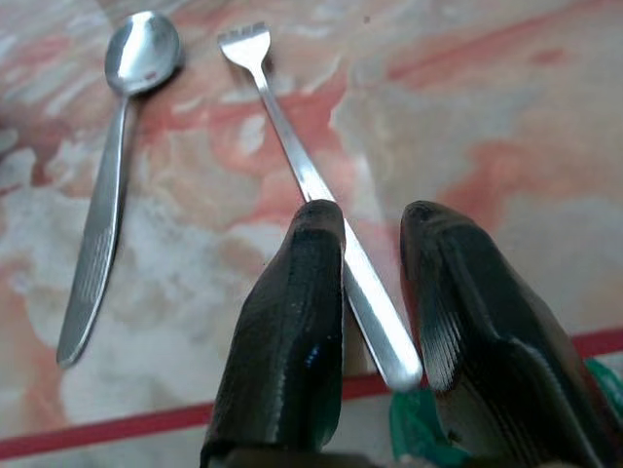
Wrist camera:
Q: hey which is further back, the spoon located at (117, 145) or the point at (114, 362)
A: the spoon located at (117, 145)
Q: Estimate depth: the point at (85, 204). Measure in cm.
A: 14.4cm
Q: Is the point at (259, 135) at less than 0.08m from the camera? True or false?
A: false
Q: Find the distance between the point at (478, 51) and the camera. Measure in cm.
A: 15.2cm
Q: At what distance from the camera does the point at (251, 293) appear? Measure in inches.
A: 3.5in
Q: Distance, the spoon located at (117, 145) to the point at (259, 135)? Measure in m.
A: 0.058m
